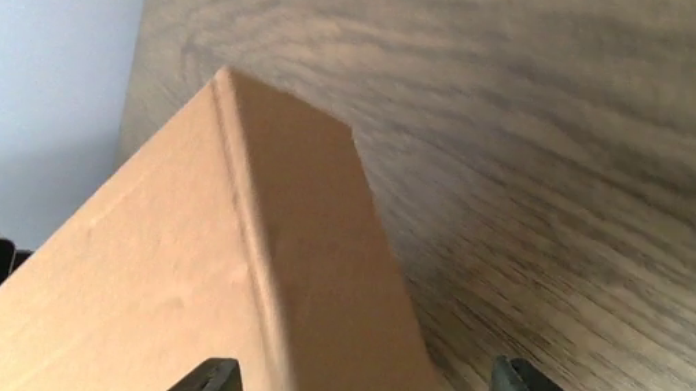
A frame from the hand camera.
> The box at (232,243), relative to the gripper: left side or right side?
Left.
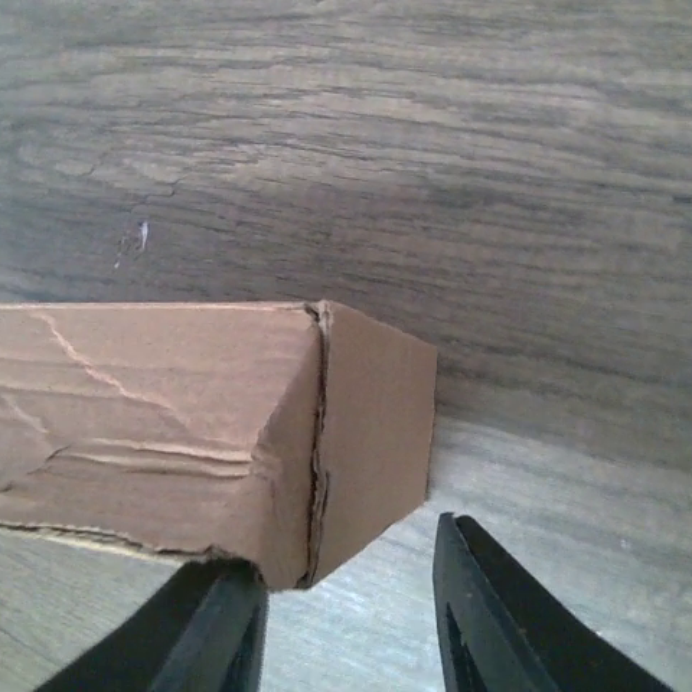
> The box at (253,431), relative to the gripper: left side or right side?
Left.
